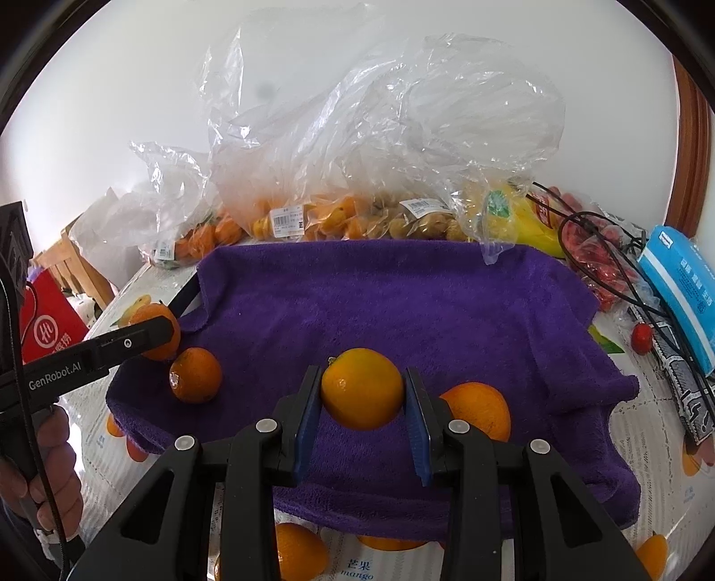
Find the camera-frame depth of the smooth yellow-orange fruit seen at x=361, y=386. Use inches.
~3.9 inches

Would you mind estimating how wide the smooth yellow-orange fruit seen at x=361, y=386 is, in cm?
~3.3 centimeters

